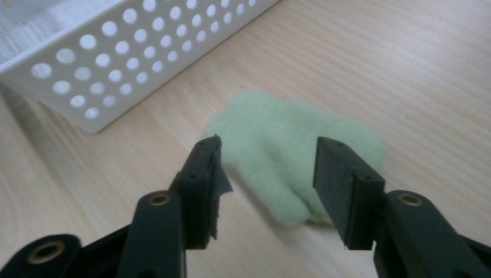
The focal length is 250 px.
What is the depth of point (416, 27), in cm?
22.5
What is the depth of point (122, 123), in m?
0.206
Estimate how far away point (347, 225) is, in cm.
7.4
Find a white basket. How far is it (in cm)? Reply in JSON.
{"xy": [96, 66], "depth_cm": 16.3}
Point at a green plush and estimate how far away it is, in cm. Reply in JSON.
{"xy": [268, 127], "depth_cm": 18.5}
